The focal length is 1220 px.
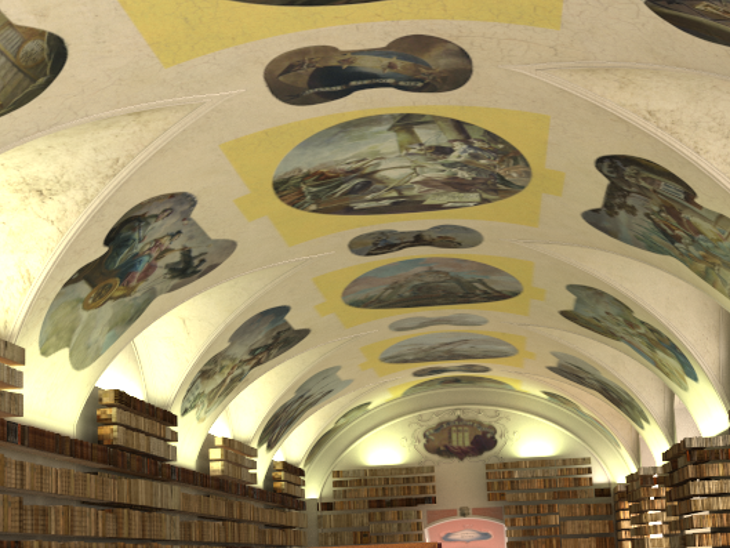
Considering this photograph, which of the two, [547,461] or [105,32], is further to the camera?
[547,461]

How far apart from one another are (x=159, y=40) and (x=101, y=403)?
8852 millimetres

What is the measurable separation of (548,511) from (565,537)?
129cm

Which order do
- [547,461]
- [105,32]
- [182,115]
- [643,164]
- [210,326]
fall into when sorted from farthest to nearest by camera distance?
[547,461] > [210,326] > [643,164] > [182,115] > [105,32]

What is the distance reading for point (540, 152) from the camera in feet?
55.4

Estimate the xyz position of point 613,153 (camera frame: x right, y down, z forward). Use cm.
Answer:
(322, -155, 1606)

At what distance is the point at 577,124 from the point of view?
50.8 feet

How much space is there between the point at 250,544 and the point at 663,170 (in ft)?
65.2

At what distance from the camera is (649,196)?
17.1 metres

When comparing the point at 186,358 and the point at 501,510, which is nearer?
the point at 186,358

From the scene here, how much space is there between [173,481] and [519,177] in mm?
9647

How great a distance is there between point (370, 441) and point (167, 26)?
29.7m

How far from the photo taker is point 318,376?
32.1 m

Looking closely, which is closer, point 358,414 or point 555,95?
point 555,95

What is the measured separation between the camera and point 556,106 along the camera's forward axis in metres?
15.1

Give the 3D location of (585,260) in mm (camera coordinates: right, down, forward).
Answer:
(3953, -237, 22086)

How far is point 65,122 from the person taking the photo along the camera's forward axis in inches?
531

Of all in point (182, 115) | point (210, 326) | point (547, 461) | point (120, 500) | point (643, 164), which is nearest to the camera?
point (182, 115)

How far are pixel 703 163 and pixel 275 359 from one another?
1467cm

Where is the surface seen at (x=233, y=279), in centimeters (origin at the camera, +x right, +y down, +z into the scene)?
(-239, 11, 2225)

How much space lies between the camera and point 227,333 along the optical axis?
23.9 metres

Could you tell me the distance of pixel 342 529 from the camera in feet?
133

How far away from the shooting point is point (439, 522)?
4019 cm
